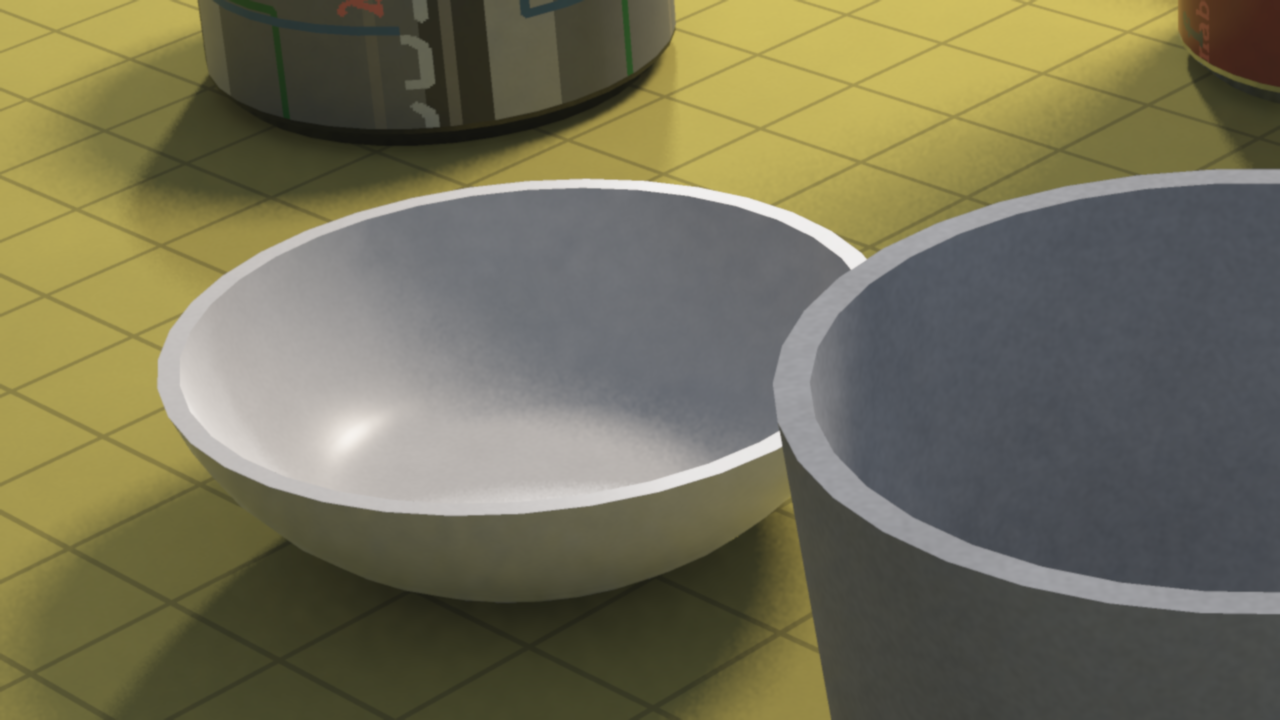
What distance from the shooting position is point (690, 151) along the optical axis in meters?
0.620

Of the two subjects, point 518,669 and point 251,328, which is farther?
point 251,328

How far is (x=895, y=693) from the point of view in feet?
0.934

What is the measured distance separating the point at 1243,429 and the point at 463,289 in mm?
222

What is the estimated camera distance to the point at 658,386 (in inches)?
20.89

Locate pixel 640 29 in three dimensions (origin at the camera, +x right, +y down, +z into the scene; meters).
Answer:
(0.000, -0.058, 0.638)

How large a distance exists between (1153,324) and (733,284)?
0.203m

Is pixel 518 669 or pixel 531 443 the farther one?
pixel 531 443

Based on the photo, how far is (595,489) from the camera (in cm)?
50.9

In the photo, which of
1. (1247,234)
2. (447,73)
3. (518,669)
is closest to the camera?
(1247,234)

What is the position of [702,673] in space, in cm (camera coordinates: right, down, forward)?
(0.8, 4.0, 47.2)

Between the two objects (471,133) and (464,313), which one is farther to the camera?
(471,133)

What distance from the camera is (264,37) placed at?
62.7 cm

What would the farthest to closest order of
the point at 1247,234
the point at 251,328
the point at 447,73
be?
the point at 447,73 > the point at 251,328 > the point at 1247,234

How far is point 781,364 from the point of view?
0.301 metres

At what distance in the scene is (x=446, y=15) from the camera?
0.615 meters

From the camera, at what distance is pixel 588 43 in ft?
2.061

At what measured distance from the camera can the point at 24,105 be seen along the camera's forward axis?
2.162ft

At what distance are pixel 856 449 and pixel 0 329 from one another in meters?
0.291

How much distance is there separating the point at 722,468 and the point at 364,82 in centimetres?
18.1

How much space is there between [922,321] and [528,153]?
0.309 m

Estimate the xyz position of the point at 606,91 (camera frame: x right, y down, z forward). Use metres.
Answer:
(-0.006, -0.046, 0.635)

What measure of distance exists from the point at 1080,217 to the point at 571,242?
0.724ft
